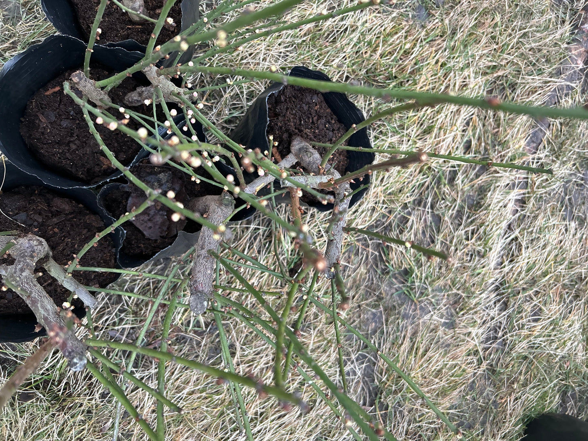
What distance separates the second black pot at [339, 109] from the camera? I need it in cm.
about 52.5 cm
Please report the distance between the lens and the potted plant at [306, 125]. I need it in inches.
about 20.1 in
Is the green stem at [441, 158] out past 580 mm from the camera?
no
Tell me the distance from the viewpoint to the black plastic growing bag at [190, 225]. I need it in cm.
about 51.2 cm
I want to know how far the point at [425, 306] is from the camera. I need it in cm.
about 69.1 cm
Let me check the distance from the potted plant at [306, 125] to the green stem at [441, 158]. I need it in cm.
about 16.1 cm
